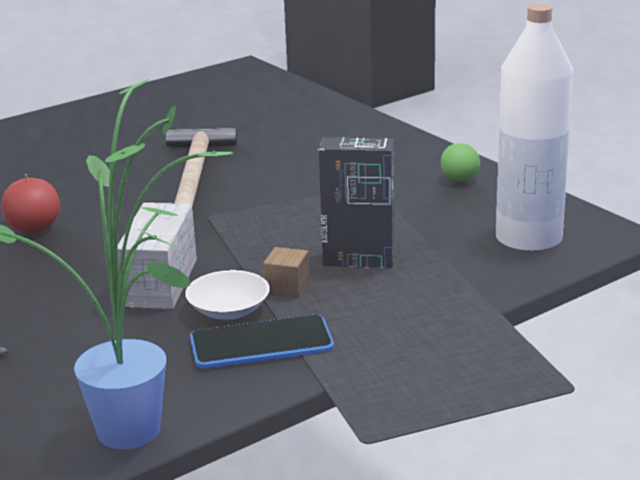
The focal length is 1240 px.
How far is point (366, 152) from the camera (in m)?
1.509
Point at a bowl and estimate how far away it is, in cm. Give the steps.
Pixel: (227, 294)
Opposite edges: (186, 295), (266, 295)
Size in the image = 266 − 186 = 80 px
Real size ≈ 9.6 cm
Depth = focal length × real size / size in the image = 1240 × 9.6 / 80 = 148.8 cm
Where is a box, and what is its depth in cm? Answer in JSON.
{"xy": [161, 252], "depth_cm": 147.3}
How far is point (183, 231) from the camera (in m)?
1.546
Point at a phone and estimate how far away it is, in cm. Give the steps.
Pixel: (260, 341)
Opposite edges: (193, 350), (328, 332)
Size in the image = √((328 − 193)² + (350 − 332)²) = 136 px
Real size ≈ 15.6 cm
Depth = focal length × real size / size in the image = 1240 × 15.6 / 136 = 142.2 cm
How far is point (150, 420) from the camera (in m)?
1.251
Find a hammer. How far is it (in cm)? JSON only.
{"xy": [197, 145], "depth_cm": 190.4}
